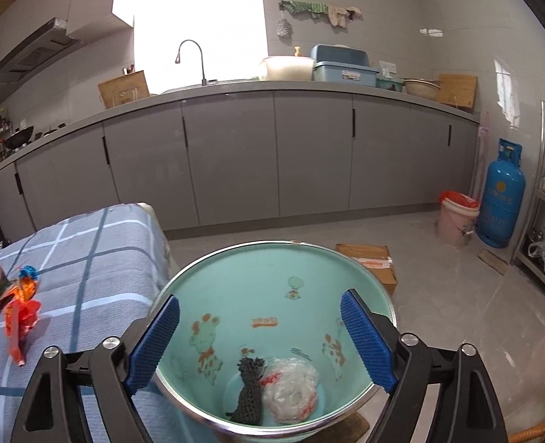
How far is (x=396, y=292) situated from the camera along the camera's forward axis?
82.9 cm

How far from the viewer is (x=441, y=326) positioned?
2.084ft

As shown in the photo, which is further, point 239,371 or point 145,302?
point 239,371

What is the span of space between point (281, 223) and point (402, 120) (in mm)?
943

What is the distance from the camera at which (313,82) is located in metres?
0.964

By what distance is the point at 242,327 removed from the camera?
31.3 centimetres

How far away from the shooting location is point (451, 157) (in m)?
1.277

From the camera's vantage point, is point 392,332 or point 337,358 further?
point 337,358

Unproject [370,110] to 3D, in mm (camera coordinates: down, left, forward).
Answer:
(-590, -527, 1076)

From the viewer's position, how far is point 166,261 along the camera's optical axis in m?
0.398

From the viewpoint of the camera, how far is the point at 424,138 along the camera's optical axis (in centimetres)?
118.9

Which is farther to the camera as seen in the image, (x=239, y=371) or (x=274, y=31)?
(x=274, y=31)

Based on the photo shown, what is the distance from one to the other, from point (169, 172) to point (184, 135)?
0.655ft

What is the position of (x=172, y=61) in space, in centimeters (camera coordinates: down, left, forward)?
(-111.7, 66.1, 123.3)

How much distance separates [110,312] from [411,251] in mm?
1258

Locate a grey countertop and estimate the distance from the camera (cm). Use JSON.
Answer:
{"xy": [299, 85], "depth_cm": 96.5}

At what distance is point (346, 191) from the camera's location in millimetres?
1269

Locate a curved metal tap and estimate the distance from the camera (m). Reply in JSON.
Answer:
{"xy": [204, 79], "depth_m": 1.246}

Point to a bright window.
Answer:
(200,27)

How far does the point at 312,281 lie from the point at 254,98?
951 millimetres

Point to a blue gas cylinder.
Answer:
(501,195)

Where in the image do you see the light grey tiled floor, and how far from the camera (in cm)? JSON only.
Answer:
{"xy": [451, 287], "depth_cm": 80.1}
